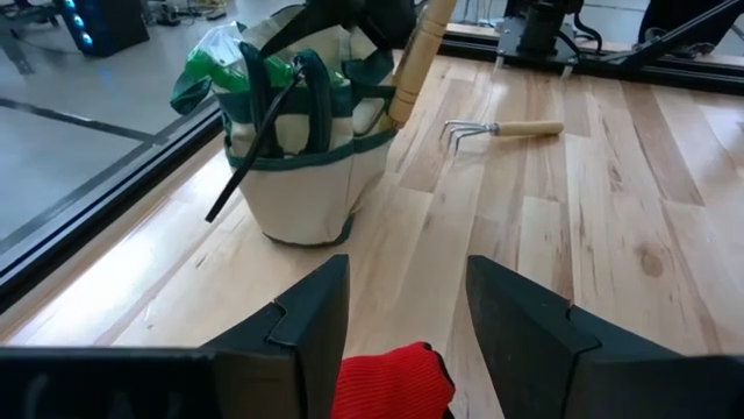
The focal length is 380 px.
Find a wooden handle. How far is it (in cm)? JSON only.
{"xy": [422, 48], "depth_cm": 24.7}
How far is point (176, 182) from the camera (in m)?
0.396
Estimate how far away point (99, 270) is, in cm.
31.0
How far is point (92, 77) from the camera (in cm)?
251.7
